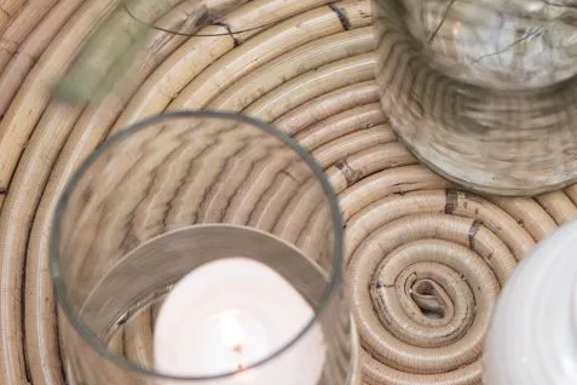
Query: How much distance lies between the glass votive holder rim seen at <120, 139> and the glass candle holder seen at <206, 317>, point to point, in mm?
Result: 68mm
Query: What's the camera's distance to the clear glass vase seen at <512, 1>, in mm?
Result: 817mm
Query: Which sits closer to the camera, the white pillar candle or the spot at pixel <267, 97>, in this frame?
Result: the white pillar candle
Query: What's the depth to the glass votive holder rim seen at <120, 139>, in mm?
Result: 802mm
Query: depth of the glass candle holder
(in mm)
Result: 825mm
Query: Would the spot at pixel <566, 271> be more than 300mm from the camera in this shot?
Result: yep
